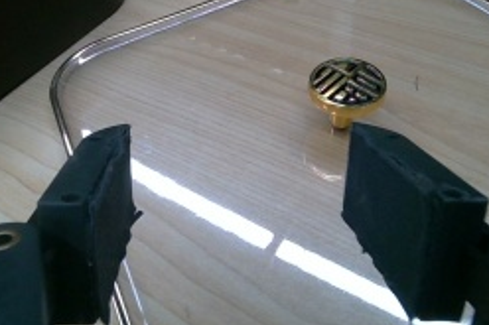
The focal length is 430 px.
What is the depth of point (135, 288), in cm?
16.7
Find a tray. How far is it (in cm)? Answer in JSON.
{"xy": [251, 282], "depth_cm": 16.3}
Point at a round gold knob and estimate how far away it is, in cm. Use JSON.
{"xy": [346, 85], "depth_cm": 18.6}
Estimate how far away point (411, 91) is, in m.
0.218
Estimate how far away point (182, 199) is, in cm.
19.2
